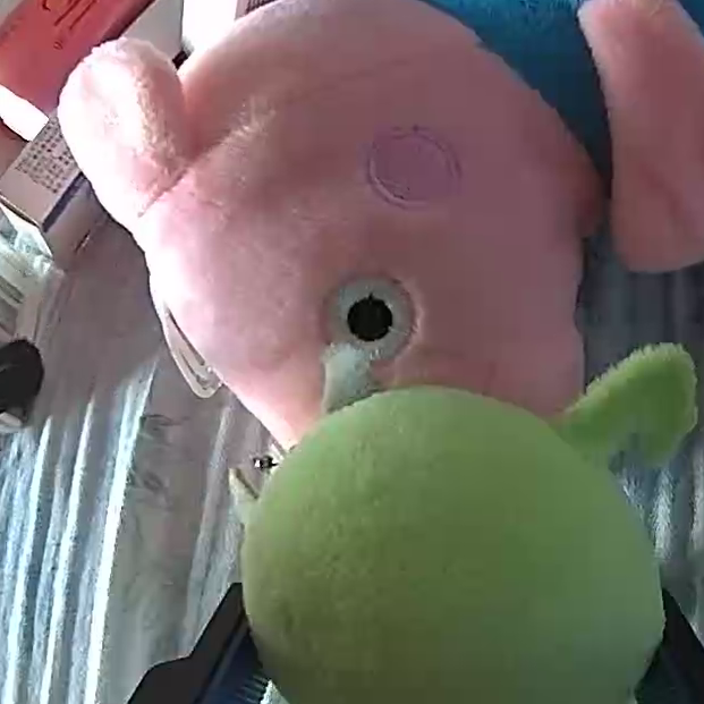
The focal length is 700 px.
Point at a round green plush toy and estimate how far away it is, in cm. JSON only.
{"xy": [447, 556], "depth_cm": 8.7}
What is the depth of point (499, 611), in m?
0.087
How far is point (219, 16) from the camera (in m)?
0.132
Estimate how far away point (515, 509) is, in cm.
9.0
